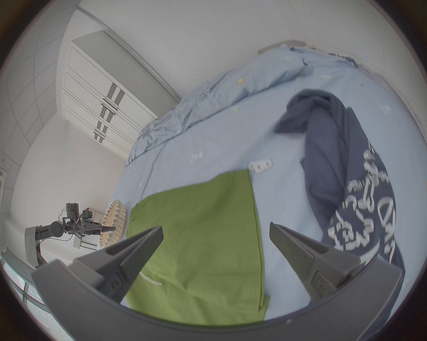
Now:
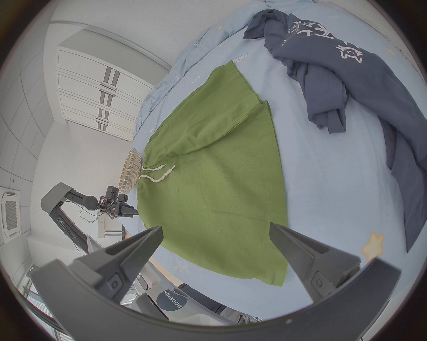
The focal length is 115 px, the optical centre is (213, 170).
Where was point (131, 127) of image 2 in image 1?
[128, 147]
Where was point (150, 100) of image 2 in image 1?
[147, 139]
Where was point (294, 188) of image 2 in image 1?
out of view
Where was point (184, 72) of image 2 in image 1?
[186, 125]
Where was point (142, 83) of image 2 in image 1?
[145, 110]
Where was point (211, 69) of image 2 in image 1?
[218, 156]
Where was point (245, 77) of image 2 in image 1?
[260, 224]
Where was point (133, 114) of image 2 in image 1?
[131, 136]
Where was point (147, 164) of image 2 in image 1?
hidden
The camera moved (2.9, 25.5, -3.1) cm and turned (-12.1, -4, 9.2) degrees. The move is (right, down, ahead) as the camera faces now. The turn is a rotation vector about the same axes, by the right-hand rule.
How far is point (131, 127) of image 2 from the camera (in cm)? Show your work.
Same point in image 1: (128, 147)
Lens distortion: too large to triangulate
Depth ≈ 170.5 cm
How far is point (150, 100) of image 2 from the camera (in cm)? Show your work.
Same point in image 1: (147, 139)
Lens distortion: too large to triangulate
Depth ≈ 77.9 cm
